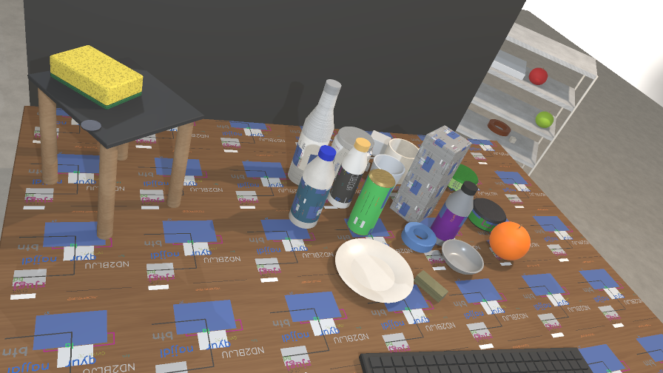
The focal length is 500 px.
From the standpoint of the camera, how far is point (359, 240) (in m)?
0.960

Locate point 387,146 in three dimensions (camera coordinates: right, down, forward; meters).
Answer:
(0.134, -0.097, 1.209)

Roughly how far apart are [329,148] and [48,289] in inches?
19.02

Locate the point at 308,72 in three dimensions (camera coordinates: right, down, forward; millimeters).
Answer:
(-61, -310, 1365)

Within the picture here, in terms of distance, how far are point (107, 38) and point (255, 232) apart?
0.598 meters

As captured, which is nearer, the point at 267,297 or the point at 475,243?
the point at 267,297

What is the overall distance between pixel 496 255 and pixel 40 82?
0.901 m

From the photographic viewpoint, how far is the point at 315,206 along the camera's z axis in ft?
3.044

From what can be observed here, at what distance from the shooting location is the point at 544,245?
1166 millimetres

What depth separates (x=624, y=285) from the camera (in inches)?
44.85

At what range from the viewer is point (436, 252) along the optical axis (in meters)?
1.025

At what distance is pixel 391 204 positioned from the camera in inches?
43.46

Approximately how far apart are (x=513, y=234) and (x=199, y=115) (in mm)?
664

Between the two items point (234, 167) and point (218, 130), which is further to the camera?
point (218, 130)

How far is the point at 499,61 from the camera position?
225.1 centimetres

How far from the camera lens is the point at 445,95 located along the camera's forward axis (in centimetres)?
158.3

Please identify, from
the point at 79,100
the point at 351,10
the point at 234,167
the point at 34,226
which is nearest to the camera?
the point at 79,100

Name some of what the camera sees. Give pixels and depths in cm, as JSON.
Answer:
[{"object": "bottle", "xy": [314, 189], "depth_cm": 90.0}, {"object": "sponge", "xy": [96, 76], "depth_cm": 72.3}, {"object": "block", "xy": [379, 143], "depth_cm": 121.1}]
